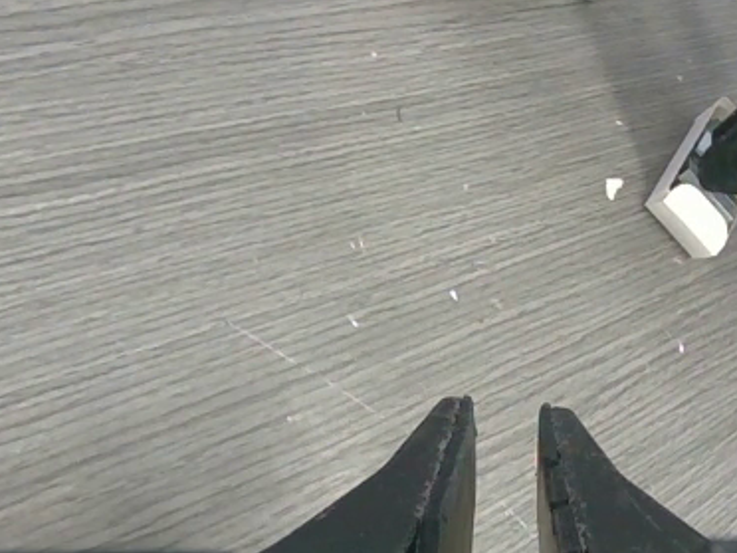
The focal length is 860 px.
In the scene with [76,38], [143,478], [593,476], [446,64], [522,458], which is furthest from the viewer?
[446,64]

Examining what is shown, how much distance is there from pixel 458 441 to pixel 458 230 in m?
0.15

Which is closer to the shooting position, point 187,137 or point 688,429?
point 187,137

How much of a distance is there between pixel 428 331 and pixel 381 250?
0.03 metres

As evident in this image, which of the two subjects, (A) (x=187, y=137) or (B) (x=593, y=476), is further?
(A) (x=187, y=137)

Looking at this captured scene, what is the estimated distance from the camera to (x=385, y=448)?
237mm

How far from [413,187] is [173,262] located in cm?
7.6

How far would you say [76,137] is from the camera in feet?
0.74

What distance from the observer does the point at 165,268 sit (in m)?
0.23

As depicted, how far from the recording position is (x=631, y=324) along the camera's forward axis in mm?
287

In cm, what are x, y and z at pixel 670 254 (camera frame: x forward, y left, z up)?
(30.4, -11.2, 0.8)

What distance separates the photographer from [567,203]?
11.37 inches

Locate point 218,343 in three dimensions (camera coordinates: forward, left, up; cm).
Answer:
(22.6, 3.7, -1.7)

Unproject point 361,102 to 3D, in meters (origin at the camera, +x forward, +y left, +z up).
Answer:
(0.264, 0.001, 0.052)

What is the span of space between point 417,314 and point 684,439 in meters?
0.11

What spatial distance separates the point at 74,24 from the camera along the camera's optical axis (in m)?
0.23

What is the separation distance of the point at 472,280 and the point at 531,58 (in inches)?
3.51

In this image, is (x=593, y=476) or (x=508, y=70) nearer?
(x=593, y=476)

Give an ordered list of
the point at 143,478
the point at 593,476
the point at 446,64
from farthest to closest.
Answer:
1. the point at 446,64
2. the point at 143,478
3. the point at 593,476

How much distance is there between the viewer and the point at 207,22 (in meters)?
0.25

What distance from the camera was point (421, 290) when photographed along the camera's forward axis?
0.838 ft

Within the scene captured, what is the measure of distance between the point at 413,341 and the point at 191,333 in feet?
0.20

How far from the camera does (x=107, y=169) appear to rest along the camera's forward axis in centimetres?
22.7
